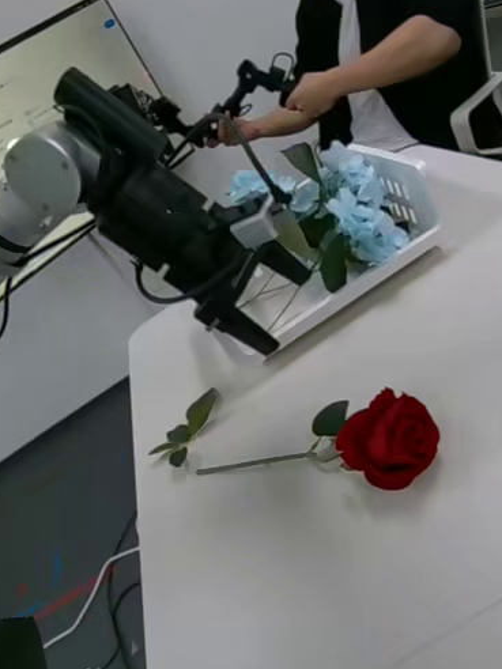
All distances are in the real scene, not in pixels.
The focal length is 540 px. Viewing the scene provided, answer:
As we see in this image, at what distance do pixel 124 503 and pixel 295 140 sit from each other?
180.7 centimetres

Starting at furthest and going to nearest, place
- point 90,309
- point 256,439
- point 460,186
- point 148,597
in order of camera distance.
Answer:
point 90,309 > point 460,186 > point 256,439 > point 148,597

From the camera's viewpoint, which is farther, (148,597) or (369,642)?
(148,597)

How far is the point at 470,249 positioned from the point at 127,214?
0.471 meters

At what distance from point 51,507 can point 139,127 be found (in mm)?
2196

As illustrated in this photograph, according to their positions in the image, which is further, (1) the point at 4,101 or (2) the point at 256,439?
(1) the point at 4,101

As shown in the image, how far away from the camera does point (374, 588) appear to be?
1.394 ft

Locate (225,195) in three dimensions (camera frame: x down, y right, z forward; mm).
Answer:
(-651, -120, 2557)

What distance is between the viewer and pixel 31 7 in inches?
82.37

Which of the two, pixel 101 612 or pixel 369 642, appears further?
pixel 101 612

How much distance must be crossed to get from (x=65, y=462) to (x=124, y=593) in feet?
3.331

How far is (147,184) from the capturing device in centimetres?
48.5

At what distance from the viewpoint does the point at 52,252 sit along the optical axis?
205.5 cm

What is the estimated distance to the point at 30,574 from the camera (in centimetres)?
201.4

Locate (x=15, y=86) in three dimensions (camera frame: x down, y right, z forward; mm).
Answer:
(-862, -817, 1923)

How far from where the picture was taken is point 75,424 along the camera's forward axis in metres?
2.789

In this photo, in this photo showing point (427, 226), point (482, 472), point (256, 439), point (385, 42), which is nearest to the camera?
point (482, 472)

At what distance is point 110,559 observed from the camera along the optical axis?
5.965ft

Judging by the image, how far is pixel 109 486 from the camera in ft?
7.196

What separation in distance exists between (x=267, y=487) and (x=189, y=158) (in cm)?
211.3

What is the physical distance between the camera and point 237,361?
0.822 metres

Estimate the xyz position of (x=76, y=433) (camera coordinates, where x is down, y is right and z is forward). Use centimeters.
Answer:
(50.3, -88.3, 271.3)

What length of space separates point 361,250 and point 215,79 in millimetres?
1914
